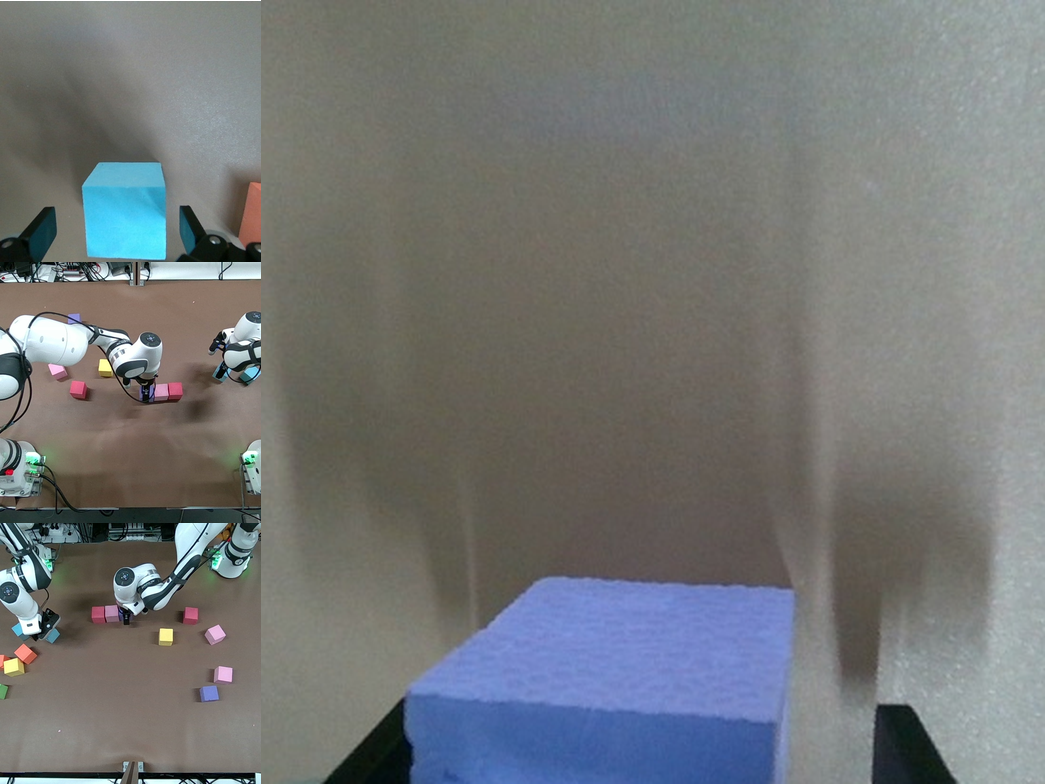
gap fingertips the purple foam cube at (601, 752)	57 mm
